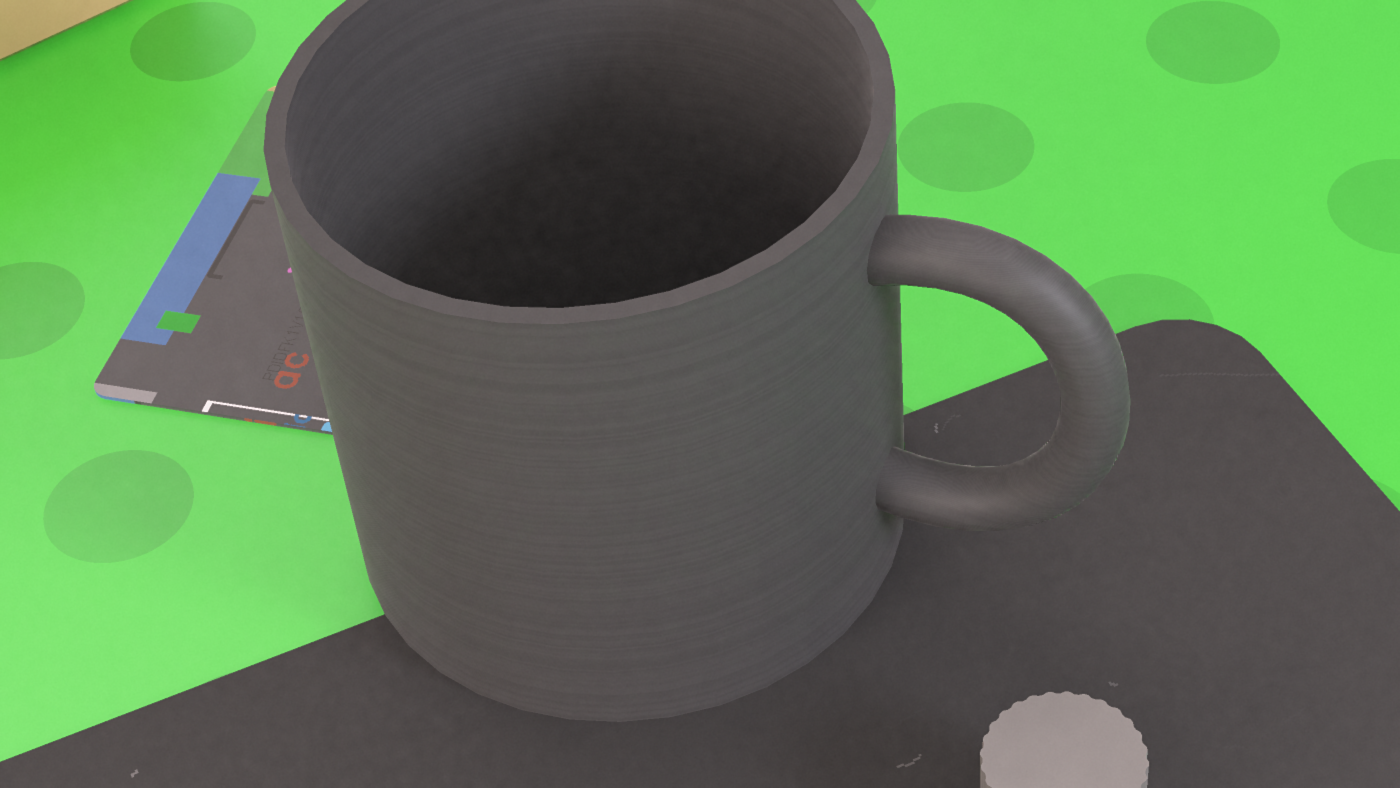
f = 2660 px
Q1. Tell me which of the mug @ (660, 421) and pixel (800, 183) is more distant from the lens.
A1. pixel (800, 183)

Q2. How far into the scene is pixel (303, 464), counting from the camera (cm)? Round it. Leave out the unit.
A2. 45

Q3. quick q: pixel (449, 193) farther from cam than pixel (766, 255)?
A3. Yes.

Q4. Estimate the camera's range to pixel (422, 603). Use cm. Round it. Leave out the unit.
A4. 40

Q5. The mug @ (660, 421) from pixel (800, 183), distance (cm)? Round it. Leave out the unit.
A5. 8

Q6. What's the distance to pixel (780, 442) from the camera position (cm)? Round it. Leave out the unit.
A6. 37

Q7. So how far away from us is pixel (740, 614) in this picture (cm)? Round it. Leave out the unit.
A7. 39

